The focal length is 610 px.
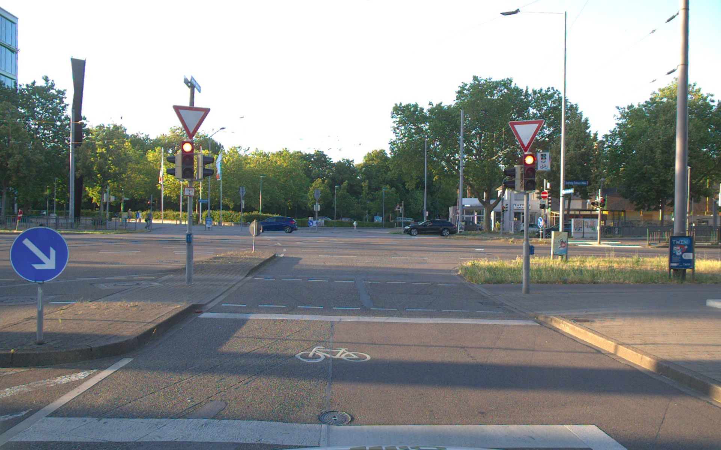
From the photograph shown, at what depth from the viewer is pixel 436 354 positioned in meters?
7.36

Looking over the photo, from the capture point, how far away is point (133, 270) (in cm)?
1759

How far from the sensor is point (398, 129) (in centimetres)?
6917

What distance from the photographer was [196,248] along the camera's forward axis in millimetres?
27389

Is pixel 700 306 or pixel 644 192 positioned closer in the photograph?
pixel 700 306

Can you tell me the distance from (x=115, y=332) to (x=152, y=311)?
2.59 meters

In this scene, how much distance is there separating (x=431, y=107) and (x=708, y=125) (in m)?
31.0

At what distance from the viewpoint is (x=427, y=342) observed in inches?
319

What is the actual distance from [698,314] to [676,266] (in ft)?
25.0

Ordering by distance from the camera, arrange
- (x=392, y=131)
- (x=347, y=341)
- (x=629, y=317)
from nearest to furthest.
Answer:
(x=347, y=341) < (x=629, y=317) < (x=392, y=131)

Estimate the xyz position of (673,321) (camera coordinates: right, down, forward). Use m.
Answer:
(4.80, 1.49, 9.47)

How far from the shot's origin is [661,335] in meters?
8.16

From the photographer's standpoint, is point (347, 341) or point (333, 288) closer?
point (347, 341)

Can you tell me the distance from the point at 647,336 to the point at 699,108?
70360 mm

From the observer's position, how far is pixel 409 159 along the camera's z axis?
6855 cm

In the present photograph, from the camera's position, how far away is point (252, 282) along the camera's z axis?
1475 centimetres

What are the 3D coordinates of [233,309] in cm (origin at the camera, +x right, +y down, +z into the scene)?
(-234, 148, 1066)

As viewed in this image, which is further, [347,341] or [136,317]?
[136,317]

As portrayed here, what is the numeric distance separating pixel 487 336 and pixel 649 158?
191ft

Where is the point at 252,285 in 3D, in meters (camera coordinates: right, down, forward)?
(-2.68, 1.44, 14.20)

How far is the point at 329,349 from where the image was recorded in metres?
7.68

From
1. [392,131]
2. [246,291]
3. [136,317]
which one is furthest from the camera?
[392,131]

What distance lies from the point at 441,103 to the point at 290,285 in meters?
64.6
